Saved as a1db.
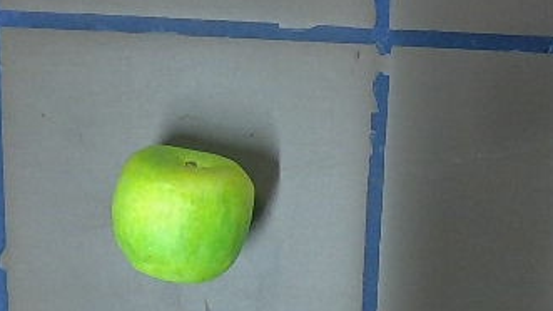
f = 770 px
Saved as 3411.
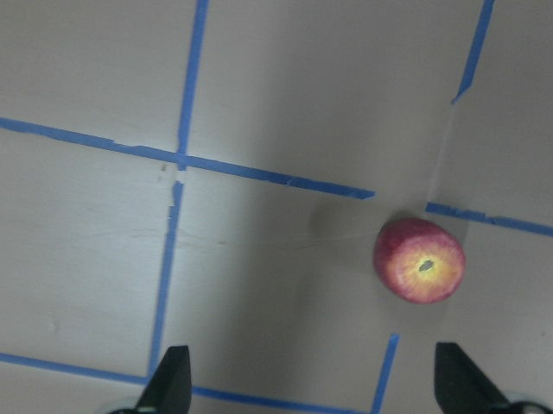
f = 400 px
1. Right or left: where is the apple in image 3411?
right
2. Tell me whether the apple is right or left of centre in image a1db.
left
